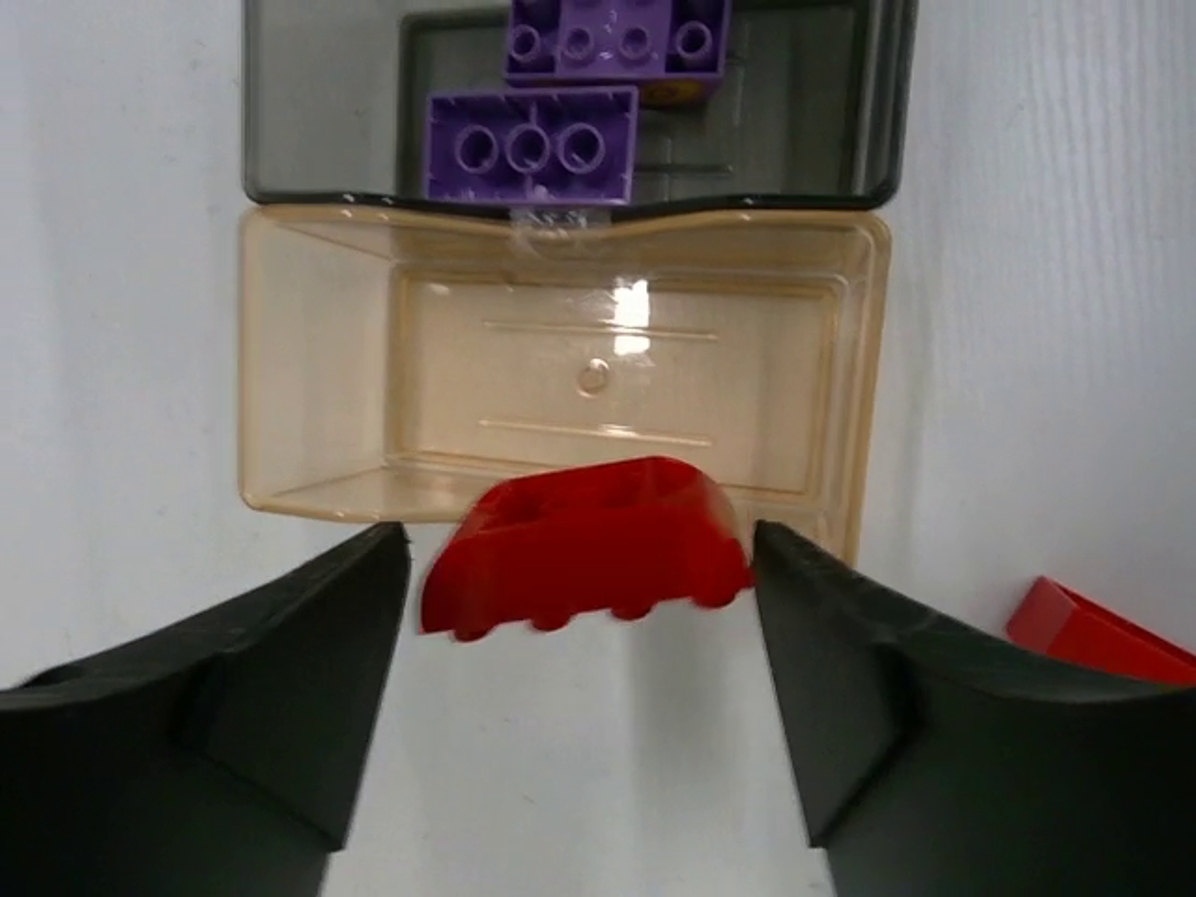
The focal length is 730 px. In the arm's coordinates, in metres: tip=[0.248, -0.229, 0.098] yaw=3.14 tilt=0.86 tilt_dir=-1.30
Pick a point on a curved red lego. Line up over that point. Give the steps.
Curved red lego: at (621, 537)
Going straight down, the gripper lands at: (574, 538)
Offset right in the picture ~ 0.014 m
Offset up in the picture ~ 0.003 m
Picture right, in the arm's axes = (cos(yaw), sin(yaw)) = (cos(3.14), sin(3.14)) = (-1.000, 0.002)
Picture up, in the arm's axes = (-sin(yaw), cos(yaw)) = (-0.002, -1.000)
Move = offset right * picture right + offset up * picture up = 0.014 * (-1.000, 0.002) + 0.003 * (-0.002, -1.000) = (-0.014, -0.003) m
Target = tip + move = (0.248, -0.229) + (-0.014, -0.003) = (0.234, -0.232) m
Distance to move = sqrt((-0.014)**2 + (-0.003)**2) = 0.014 m
Lined up already (within 0.02 m)? 0.014 < 0.02, so yes
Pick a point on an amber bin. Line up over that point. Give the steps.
Amber bin: at (430, 355)
Going straight down, the gripper lands at: (574, 538)
Offset right in the picture ~ -0.080 m
Offset up in the picture ~ 0.044 m
Picture right, in the arm's axes = (cos(yaw), sin(yaw)) = (cos(3.14), sin(3.14)) = (-1.000, 0.002)
Picture up, in the arm's axes = (-sin(yaw), cos(yaw)) = (-0.002, -1.000)
Move = offset right * picture right + offset up * picture up = -0.080 * (-1.000, 0.002) + 0.044 * (-0.002, -1.000) = (0.080, -0.044) m
Target = tip + move = (0.248, -0.229) + (0.080, -0.044) = (0.328, -0.273) m
Distance to move = sqrt(0.080**2 + (-0.044)**2) = 0.091 m
Lined up already (within 0.02 m)? 0.091 >= 0.02, so no
